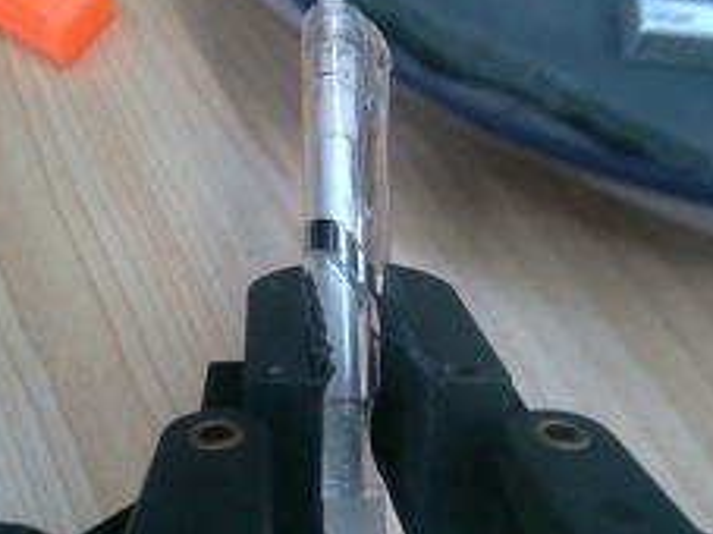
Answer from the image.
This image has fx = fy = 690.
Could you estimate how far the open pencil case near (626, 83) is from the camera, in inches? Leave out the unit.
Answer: 7.0
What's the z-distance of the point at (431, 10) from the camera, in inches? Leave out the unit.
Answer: 7.1
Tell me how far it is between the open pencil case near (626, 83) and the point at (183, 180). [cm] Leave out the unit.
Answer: 11.3
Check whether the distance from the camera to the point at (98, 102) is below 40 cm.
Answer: yes
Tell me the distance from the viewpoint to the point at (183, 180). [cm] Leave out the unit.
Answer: 17.0
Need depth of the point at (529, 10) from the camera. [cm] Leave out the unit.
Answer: 18.7
